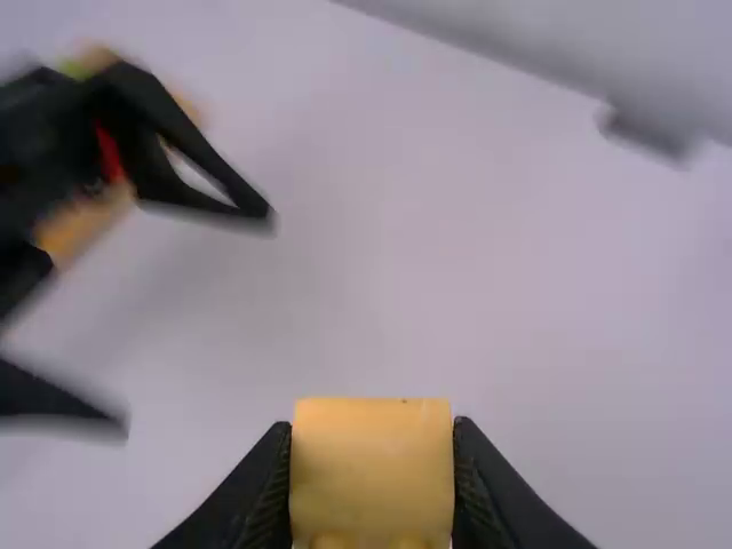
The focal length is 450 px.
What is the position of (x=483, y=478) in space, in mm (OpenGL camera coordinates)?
(17, -30, -67)

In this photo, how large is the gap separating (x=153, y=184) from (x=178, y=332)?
0.20 meters

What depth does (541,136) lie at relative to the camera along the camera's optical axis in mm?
361

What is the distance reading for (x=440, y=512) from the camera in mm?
82

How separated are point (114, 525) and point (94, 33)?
2.239ft

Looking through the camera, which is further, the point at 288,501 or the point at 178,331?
the point at 178,331

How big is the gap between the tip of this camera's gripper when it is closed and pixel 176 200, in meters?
0.16

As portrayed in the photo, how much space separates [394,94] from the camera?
1.416 ft

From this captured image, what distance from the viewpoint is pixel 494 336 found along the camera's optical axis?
29.8 centimetres

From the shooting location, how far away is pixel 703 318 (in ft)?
0.88

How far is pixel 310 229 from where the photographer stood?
385mm

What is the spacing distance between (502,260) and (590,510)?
0.534ft

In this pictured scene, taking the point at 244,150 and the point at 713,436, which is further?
the point at 244,150

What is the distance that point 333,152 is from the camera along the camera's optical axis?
41.8 cm

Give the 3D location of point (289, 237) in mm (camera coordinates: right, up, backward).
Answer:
(-67, 37, -388)

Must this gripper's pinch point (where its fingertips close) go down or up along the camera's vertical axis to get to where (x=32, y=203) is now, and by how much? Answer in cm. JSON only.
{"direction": "up", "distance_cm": 6.3}

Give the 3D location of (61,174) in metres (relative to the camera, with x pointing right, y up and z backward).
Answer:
(-0.116, 0.040, -0.168)

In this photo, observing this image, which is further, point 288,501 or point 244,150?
point 244,150

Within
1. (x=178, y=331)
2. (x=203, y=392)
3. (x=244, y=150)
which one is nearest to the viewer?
(x=203, y=392)

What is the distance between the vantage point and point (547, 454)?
25.9 cm

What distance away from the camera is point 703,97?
1.020 feet

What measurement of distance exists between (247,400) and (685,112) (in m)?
0.39

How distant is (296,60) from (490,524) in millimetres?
530

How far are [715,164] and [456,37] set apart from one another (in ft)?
0.87

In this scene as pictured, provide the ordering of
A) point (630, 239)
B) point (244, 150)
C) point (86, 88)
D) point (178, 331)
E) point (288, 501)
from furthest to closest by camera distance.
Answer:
1. point (244, 150)
2. point (178, 331)
3. point (630, 239)
4. point (86, 88)
5. point (288, 501)

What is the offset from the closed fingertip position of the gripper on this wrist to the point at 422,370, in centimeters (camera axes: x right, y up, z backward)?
(3.6, -2.6, -20.8)

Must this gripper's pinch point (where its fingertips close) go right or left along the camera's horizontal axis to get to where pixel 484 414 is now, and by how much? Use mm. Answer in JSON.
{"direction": "right", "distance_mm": 72}
